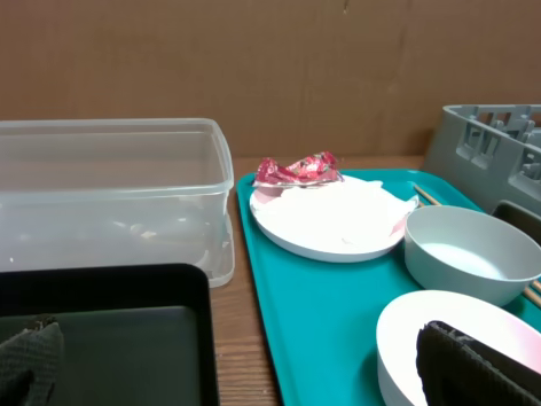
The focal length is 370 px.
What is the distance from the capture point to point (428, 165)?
615 mm

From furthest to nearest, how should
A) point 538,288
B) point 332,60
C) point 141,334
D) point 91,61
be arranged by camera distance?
1. point 332,60
2. point 91,61
3. point 538,288
4. point 141,334

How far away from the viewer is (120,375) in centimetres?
25.8

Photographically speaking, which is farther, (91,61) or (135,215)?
(91,61)

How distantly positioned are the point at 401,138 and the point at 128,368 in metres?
0.573

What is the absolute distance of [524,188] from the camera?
1.506ft

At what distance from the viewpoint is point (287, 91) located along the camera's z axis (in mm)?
586

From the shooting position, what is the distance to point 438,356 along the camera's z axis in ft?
0.294

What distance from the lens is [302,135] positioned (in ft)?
2.072

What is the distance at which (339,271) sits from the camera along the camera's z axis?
382 millimetres

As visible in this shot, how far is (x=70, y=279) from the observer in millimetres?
288

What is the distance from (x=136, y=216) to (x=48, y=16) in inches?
14.42

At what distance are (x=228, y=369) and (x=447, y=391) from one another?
0.216m

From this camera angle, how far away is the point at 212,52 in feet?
1.755

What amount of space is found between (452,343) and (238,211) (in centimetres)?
39.1

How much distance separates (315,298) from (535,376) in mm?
281

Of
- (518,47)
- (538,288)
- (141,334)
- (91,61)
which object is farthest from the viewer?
(518,47)

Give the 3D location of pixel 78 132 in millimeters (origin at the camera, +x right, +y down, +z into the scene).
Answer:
(-226, -83, 420)

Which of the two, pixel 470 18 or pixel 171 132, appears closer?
pixel 171 132

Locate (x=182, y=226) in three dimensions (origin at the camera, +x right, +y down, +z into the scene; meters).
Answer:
(-0.075, 0.020, 0.311)

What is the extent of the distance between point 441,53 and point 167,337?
0.579 metres

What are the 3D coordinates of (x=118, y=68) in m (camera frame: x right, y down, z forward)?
(-0.220, -0.195, 0.523)
